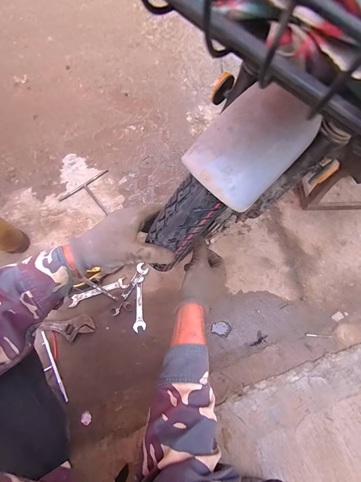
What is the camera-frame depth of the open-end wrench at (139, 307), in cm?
67.5
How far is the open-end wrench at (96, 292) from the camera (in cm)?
69.0
